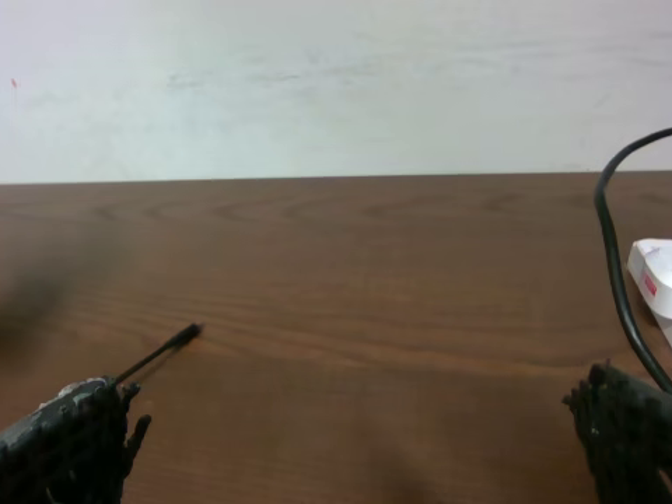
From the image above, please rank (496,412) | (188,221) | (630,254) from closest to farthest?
(496,412) → (630,254) → (188,221)

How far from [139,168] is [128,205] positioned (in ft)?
0.267

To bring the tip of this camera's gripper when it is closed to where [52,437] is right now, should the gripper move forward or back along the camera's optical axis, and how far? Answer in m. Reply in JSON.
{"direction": "back", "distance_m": 0.021}

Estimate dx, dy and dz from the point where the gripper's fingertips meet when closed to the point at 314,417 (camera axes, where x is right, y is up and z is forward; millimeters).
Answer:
(-15, -74, 202)

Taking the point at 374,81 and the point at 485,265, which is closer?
the point at 485,265

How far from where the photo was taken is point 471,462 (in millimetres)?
254

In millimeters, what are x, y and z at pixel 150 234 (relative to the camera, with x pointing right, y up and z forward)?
(-227, 22, 558)

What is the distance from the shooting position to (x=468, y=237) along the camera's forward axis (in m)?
0.452

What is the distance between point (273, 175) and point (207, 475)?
45.4 cm

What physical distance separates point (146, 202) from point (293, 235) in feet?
0.884

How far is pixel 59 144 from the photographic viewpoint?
2.326 ft

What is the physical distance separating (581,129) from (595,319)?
0.300 m

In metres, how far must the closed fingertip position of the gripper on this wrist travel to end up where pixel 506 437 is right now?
0.209

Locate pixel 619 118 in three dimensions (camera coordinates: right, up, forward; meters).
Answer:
(0.330, 0.156, 0.519)

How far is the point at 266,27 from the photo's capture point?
55.0 cm

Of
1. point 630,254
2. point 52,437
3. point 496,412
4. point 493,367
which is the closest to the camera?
point 52,437

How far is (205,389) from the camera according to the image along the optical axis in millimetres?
331

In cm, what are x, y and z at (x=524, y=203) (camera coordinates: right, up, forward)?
(20.6, 5.3, 49.3)

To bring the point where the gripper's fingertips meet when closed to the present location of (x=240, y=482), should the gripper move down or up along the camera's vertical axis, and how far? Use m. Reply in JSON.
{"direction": "down", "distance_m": 0.100}

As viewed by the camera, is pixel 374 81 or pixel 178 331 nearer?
pixel 178 331

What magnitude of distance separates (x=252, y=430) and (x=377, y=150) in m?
0.411

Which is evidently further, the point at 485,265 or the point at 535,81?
the point at 535,81

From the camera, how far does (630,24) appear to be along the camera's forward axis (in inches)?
18.54

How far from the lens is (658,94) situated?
498mm

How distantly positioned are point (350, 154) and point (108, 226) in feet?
1.093

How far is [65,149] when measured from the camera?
0.710 meters

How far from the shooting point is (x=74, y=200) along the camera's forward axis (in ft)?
2.274
